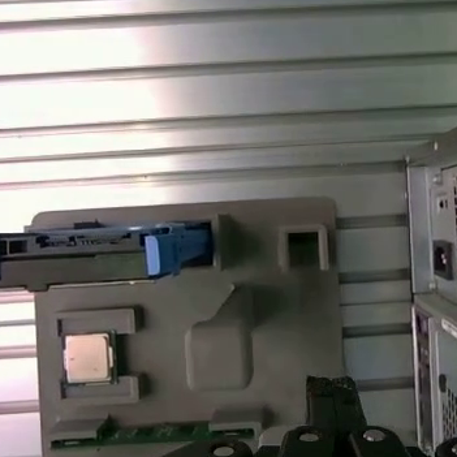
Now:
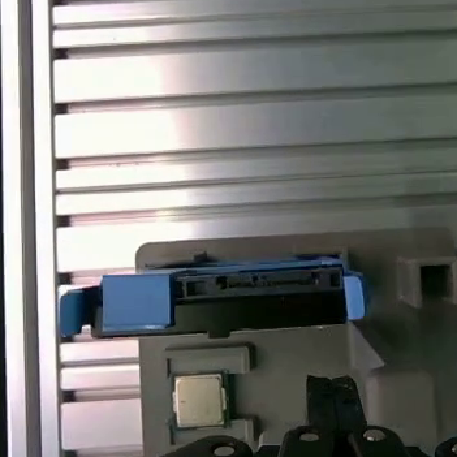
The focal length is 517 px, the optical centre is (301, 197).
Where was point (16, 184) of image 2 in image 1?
out of view
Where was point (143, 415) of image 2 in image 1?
[39, 372]
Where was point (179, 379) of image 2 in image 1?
[68, 338]
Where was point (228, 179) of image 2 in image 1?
[121, 150]
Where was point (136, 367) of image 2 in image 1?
[32, 328]
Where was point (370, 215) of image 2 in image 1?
[256, 185]
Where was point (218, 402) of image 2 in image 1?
[104, 360]
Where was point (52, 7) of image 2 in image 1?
out of view
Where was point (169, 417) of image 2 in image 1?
[61, 373]
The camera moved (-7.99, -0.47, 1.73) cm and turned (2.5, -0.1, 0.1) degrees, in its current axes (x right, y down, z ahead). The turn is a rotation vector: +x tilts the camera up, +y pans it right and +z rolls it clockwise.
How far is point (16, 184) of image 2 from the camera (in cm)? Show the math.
Same point in image 1: out of view, so can't triangulate
Estimated depth ≈ 35.6 cm
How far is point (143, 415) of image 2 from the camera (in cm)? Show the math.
Same point in image 1: (39, 372)
Lens distortion: small
Corrected for the turn = (39, 372) rotated by (-2.5, 0.1, -0.1) degrees = (36, 398)
Parallax in x = 36 - 143 = -107 px
Pixels from centre = 36 - 301 = -265 px
Depth = (focal length × move right - pixels from centre × move ahead) / parallax = (517 × (-7.99) - (-265) × 1.73) / (-107) = (-4130.83 - (-458.45)) / (-107) = -3672.38 / (-107) = 34.3 cm
